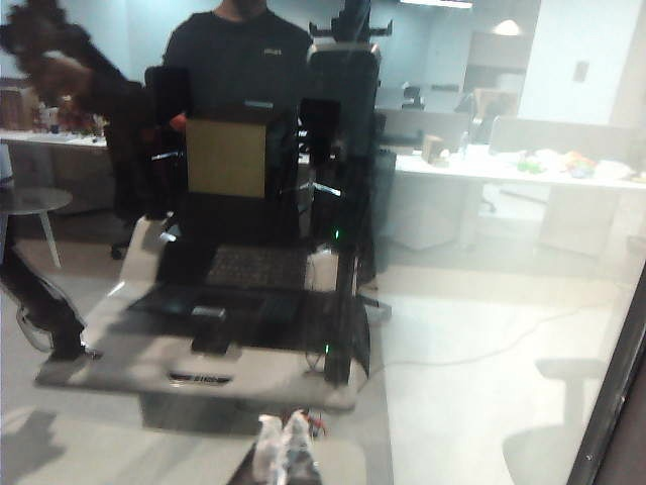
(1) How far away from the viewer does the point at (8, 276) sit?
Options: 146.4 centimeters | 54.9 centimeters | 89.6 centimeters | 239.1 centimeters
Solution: 89.6 centimeters
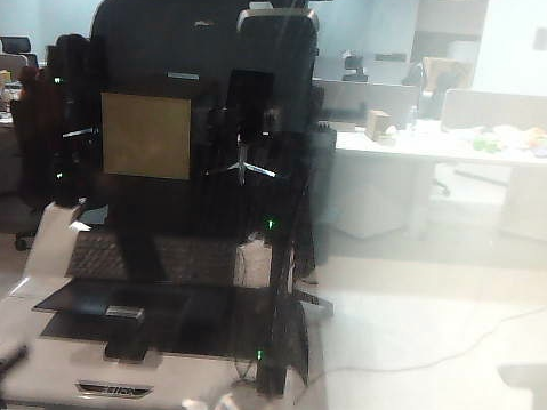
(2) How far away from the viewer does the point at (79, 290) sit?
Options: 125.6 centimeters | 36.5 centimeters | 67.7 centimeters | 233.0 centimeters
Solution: 125.6 centimeters
